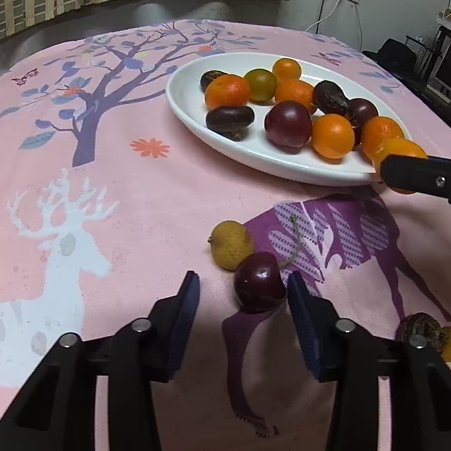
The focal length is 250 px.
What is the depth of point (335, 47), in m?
0.509
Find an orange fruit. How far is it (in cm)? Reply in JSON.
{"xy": [397, 152], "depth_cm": 12.4}
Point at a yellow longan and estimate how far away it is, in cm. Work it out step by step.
Pixel: (231, 244)
Edges: (214, 259), (245, 228)
Apparent size = sqrt((245 - 214)**2 + (259 - 228)**2) = 44 px
Physical size ~ 2.4 cm
Distance from the camera = focal length * physical size / apparent size = 250 * 2.4 / 44 = 13.6 cm
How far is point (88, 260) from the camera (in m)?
0.130
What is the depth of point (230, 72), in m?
0.281
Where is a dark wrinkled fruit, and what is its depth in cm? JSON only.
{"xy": [420, 324], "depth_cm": 11.1}
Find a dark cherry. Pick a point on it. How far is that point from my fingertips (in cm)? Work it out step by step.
Where the fingertips would meet: pixel (242, 282), depth ~ 13.1 cm
Dark cherry: pixel (260, 281), depth ~ 11.2 cm
Ahead = object depth - fingertip depth = 11.2 - 13.1 = -1.9 cm
Right of the fingertips ~ 0.8 cm
Down from the fingertips ~ -0.5 cm
Straight-line distance = sqrt(ahead**2 + right**2 + down**2) = sqrt((-1.9)**2 + 0.8**2 + (-0.5)**2) = 2.1 cm
